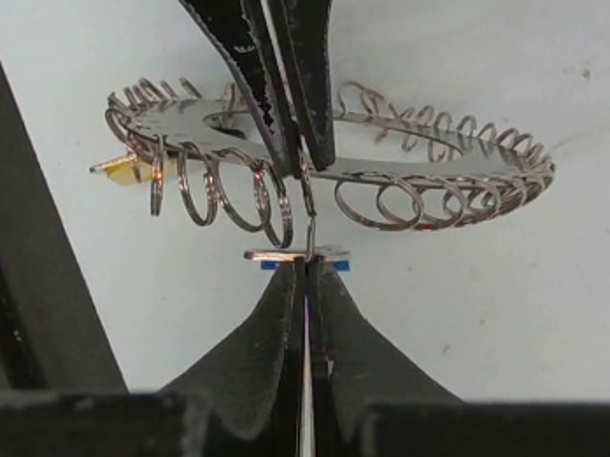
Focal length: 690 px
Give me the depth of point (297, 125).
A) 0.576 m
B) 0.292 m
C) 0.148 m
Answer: C) 0.148 m
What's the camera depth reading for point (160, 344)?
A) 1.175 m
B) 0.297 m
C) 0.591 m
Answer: B) 0.297 m
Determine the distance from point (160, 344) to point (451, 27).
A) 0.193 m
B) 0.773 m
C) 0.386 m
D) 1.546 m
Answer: A) 0.193 m
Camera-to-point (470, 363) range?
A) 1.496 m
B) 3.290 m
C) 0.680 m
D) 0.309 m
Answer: D) 0.309 m
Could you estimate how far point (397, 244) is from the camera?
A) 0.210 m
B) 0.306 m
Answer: B) 0.306 m
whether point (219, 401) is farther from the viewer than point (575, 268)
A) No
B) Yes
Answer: A) No
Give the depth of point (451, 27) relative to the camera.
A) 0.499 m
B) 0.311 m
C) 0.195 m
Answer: B) 0.311 m
